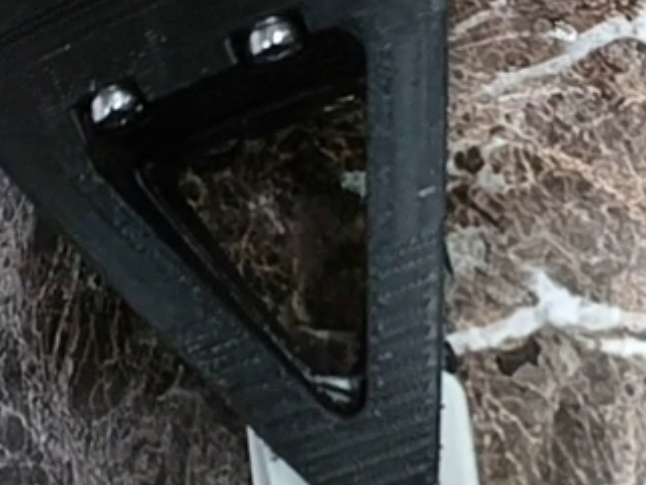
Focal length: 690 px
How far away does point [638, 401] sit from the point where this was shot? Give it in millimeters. About 115 mm.
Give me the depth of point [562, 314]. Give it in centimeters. About 12 cm.
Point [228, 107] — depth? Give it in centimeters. About 10 cm.
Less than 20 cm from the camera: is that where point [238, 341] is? Yes.
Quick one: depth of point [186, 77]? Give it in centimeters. About 8 cm.
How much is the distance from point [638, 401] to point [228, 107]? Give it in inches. About 3 in.
